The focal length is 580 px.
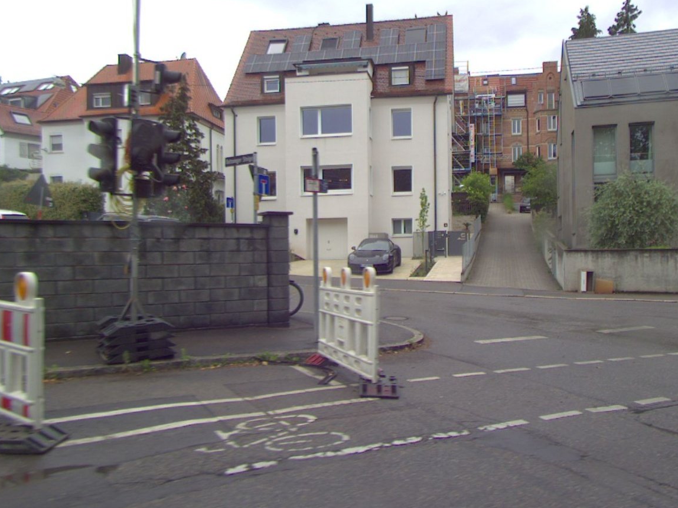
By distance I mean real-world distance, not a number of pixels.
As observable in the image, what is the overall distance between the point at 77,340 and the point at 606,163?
25.8 meters

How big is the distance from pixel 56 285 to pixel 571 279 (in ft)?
55.9

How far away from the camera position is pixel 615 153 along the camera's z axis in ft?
89.0

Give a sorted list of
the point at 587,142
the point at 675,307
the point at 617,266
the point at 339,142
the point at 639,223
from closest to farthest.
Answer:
the point at 675,307, the point at 617,266, the point at 639,223, the point at 587,142, the point at 339,142

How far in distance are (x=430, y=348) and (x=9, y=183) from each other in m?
36.1

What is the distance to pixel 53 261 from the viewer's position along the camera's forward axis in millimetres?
8687

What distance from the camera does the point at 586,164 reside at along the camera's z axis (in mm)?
27496

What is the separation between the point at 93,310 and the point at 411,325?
5.25 metres

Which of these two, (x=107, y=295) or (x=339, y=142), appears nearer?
(x=107, y=295)

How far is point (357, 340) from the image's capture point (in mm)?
6563

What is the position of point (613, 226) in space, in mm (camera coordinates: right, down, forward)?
(11319, -1072, 23416)

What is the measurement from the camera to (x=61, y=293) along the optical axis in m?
8.76

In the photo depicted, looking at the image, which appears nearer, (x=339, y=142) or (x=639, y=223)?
(x=639, y=223)

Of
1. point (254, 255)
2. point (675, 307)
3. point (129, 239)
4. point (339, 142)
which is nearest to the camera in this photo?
point (129, 239)

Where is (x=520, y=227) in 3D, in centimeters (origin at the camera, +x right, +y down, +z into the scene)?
(1304, -183, 4122)

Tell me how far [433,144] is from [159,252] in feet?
78.3

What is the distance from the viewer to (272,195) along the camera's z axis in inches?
1303

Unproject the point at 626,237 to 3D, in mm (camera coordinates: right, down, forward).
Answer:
(11782, -655, 23256)

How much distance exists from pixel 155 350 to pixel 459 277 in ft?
51.9

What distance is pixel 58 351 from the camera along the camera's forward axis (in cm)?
762

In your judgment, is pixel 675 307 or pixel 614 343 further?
pixel 675 307

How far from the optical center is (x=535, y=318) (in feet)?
40.6

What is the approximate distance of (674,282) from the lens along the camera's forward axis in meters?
19.6
